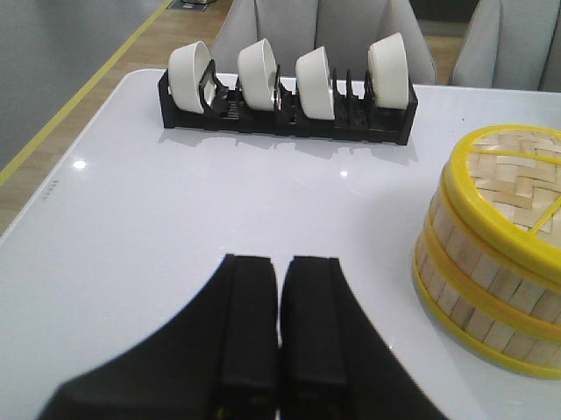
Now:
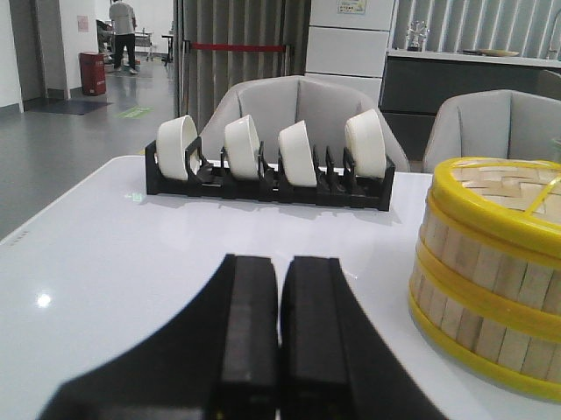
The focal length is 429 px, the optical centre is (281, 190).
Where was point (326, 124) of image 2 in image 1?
[350, 24]
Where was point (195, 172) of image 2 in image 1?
[211, 103]
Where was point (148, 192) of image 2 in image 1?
[165, 126]
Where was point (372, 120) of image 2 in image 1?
[396, 48]
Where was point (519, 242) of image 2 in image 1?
[518, 261]
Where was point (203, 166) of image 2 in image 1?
[218, 92]
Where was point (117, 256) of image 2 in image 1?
[143, 211]
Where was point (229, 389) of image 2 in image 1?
on the gripper
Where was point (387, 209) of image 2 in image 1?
[405, 143]
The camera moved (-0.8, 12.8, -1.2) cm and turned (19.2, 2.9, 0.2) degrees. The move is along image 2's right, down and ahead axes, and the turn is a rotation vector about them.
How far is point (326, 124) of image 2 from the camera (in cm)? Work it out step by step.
Match in image 1: (350, 24)
Lens distortion: small
Corrected for the turn = (350, 24) rotated by (-19.2, -2.9, -0.2) degrees = (324, 176)
Shift in y = 176 - 124 = 52 px
Pixels from centre = 176 - 190 = -14 px
Depth = (focal length * move down - pixels from centre * move ahead) / shift = (429 * 12.8 - (-14) * (-1.2)) / 52 = (5491.2 - 16.8) / 52 = 5474.4 / 52 = 105.3 cm
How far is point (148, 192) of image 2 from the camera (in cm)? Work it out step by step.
Match in image 1: (165, 126)
Lens distortion: small
Corrected for the turn = (165, 126) rotated by (-19.2, -2.9, -0.2) degrees = (140, 272)
Shift in y = 272 - 192 = 80 px
Pixels from centre = 272 - 190 = 82 px
Depth = (focal length * move down - pixels from centre * move ahead) / shift = (429 * 12.8 - 82 * (-1.2)) / 80 = (5491.2 - (-98.4)) / 80 = 5589.6 / 80 = 69.9 cm
